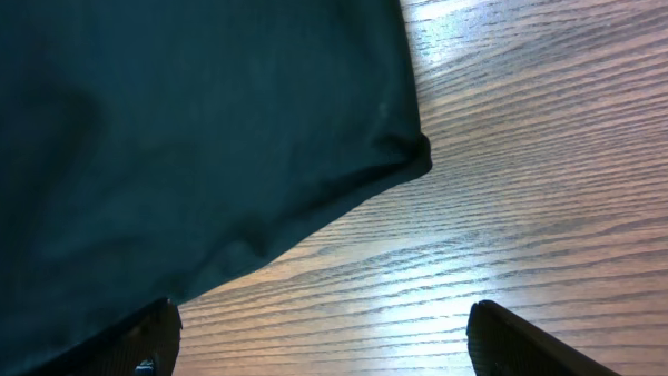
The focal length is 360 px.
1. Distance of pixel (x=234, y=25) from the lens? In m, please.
0.193 metres.
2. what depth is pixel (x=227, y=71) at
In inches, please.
7.9 inches.
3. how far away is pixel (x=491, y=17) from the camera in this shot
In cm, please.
16.9 centimetres.
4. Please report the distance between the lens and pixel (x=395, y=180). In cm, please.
20.0 centimetres.
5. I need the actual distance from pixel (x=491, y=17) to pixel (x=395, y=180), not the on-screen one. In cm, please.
9.1 centimetres.
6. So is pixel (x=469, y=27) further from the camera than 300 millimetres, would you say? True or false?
False.
